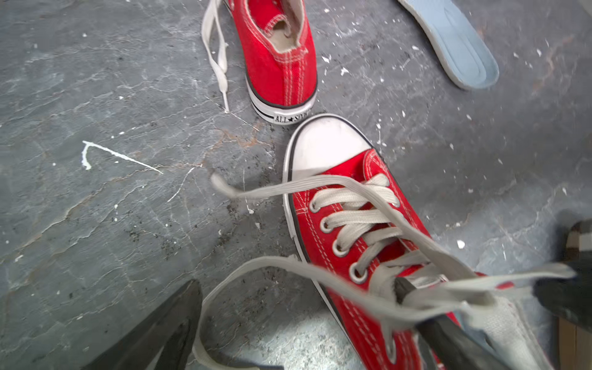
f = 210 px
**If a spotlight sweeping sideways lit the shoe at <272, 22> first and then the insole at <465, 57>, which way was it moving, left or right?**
right

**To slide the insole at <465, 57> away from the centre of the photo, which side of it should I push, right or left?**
left

